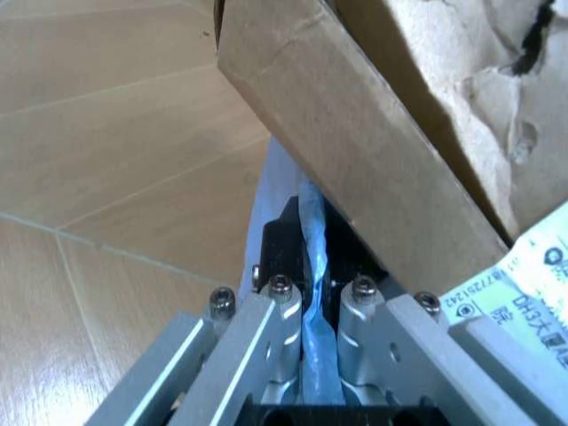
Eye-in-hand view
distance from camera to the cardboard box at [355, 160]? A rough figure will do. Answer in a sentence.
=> The z-distance from the camera to the cardboard box at [355, 160] is 100mm.
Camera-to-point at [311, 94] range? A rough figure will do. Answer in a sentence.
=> The depth of the point at [311, 94] is 96mm.
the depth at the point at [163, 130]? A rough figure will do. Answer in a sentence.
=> From the lens, the point at [163, 130] is about 392mm away.
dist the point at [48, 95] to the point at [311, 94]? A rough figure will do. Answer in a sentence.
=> The real-world distance between the point at [48, 95] and the point at [311, 94] is approximately 409mm.
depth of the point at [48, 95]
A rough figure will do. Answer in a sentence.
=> The depth at the point at [48, 95] is 359mm.
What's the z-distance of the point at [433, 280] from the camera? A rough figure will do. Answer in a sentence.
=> The depth at the point at [433, 280] is 109mm.
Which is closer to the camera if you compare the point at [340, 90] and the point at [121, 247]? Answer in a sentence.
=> Looking at the point at [340, 90] and the point at [121, 247], the camera sits closer to the point at [340, 90].
